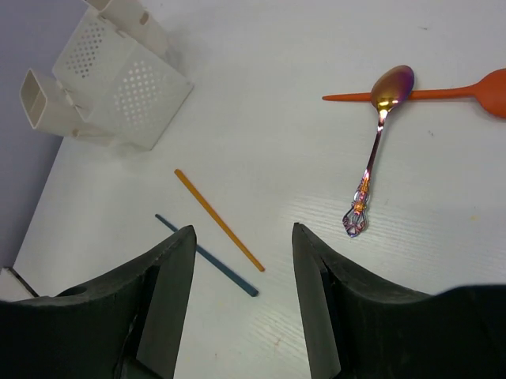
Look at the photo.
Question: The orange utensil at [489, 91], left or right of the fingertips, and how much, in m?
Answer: For the orange utensil at [489, 91]: 0.182 metres to the right.

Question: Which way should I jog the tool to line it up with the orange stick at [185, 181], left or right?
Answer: The answer is left.

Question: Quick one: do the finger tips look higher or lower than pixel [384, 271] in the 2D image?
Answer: The finger tips are higher in the 2D image.

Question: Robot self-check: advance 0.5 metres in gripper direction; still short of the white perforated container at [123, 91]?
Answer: no

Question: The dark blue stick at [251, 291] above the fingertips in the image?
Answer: No.

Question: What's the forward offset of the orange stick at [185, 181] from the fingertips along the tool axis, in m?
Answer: Approx. 0.184 metres.

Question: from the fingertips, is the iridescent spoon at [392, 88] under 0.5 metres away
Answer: yes

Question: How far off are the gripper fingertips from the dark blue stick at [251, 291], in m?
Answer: I'd put it at 0.174 metres.

